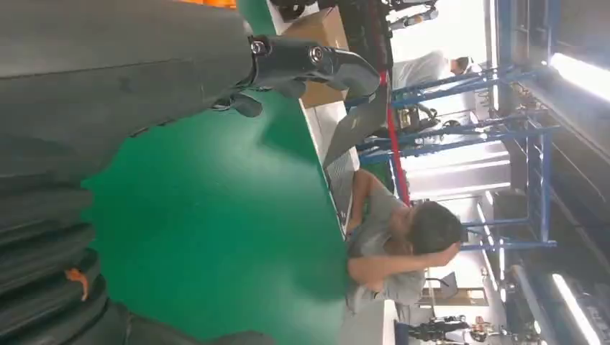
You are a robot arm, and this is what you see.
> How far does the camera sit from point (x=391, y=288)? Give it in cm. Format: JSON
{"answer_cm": 100.2}
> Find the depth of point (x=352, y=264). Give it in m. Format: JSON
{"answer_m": 0.933}
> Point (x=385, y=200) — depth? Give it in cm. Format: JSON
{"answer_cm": 111.5}
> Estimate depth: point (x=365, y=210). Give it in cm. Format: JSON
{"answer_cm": 114.9}
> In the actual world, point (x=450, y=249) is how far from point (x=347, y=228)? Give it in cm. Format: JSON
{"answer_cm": 33.4}
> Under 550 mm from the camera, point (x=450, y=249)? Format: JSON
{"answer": false}
